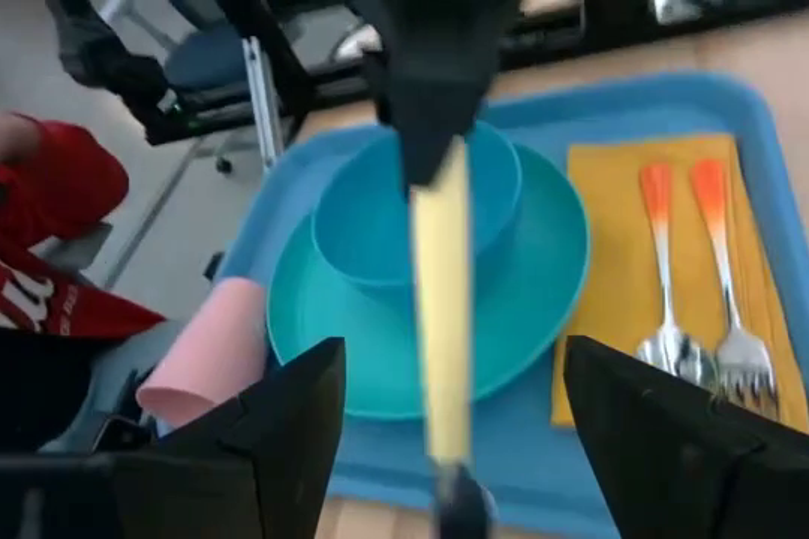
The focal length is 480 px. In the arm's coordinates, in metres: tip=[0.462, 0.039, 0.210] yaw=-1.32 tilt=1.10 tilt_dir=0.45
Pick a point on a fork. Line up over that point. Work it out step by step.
Fork: at (745, 369)
Where the gripper would land: (564, 538)
Error right in the picture ≈ 0.111 m
Error up in the picture ≈ 0.070 m
Picture right, in the arm's axes = (cos(yaw), sin(yaw)) = (cos(-1.32), sin(-1.32)) = (0.248, -0.969)
Picture up, in the arm's axes = (-sin(yaw), cos(yaw)) = (0.969, 0.248)
Move = error right × picture right + error up × picture up = 0.111 × (0.248, -0.969) + 0.070 × (0.969, 0.248) = (0.095, -0.090) m
Target = tip + move = (0.462, 0.039) + (0.095, -0.090) = (0.557, -0.051) m
Length of the move = √(0.095² + (-0.090)²) = 0.131 m
Lined up to begin with (within 0.02 m)? 0.131 ≥ 0.02, so no
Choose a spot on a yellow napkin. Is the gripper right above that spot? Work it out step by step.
Yellow napkin: at (619, 315)
Where the gripper would land: (564, 538)
Error right in the picture ≈ 0.059 m
Error up in the picture ≈ 0.119 m
Picture right, in the arm's axes = (cos(yaw), sin(yaw)) = (cos(-1.32), sin(-1.32)) = (0.248, -0.969)
Picture up, in the arm's axes = (-sin(yaw), cos(yaw)) = (0.969, 0.248)
Move = error right × picture right + error up × picture up = 0.059 × (0.248, -0.969) + 0.119 × (0.969, 0.248) = (0.130, -0.028) m
Target = tip + move = (0.462, 0.039) + (0.130, -0.028) = (0.592, 0.011) m
Length of the move = √(0.130² + (-0.028)²) = 0.133 m
Lined up (within 0.02 m)? 0.133 ≥ 0.02, so no
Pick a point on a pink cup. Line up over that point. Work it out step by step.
Pink cup: at (213, 364)
Where the gripper would land: (564, 538)
Error right in the picture ≈ -0.209 m
Error up in the picture ≈ 0.111 m
Picture right, in the arm's axes = (cos(yaw), sin(yaw)) = (cos(-1.32), sin(-1.32)) = (0.248, -0.969)
Picture up, in the arm's axes = (-sin(yaw), cos(yaw)) = (0.969, 0.248)
Move = error right × picture right + error up × picture up = -0.209 × (0.248, -0.969) + 0.111 × (0.969, 0.248) = (0.056, 0.230) m
Target = tip + move = (0.462, 0.039) + (0.056, 0.230) = (0.518, 0.269) m
Length of the move = √(0.056² + 0.230²) = 0.237 m
Lined up to begin with (within 0.02 m)? 0.237 ≥ 0.02, so no
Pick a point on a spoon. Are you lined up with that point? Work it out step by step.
Spoon: at (671, 352)
Where the gripper would land: (564, 538)
Error right in the picture ≈ 0.079 m
Error up in the picture ≈ 0.083 m
Picture right, in the arm's axes = (cos(yaw), sin(yaw)) = (cos(-1.32), sin(-1.32)) = (0.248, -0.969)
Picture up, in the arm's axes = (-sin(yaw), cos(yaw)) = (0.969, 0.248)
Move = error right × picture right + error up × picture up = 0.079 × (0.248, -0.969) + 0.083 × (0.969, 0.248) = (0.100, -0.056) m
Target = tip + move = (0.462, 0.039) + (0.100, -0.056) = (0.562, -0.017) m
Length of the move = √(0.100² + (-0.056)²) = 0.115 m
Lined up (within 0.02 m)? 0.115 ≥ 0.02, so no
